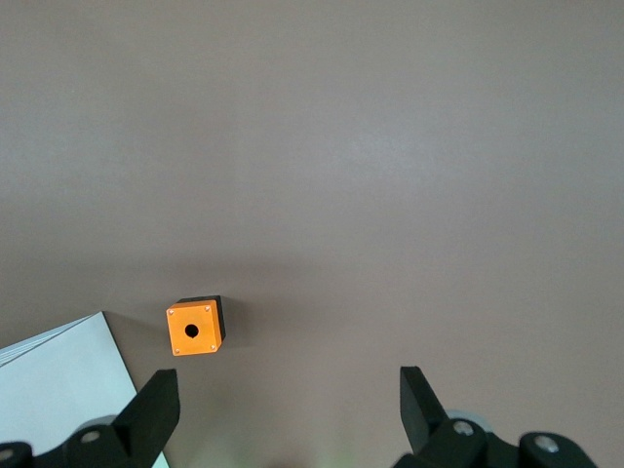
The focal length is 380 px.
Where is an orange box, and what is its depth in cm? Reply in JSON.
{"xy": [196, 317], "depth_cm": 59.2}
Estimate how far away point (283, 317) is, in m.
0.66
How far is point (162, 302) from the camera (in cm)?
65.4
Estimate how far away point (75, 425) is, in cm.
50.1
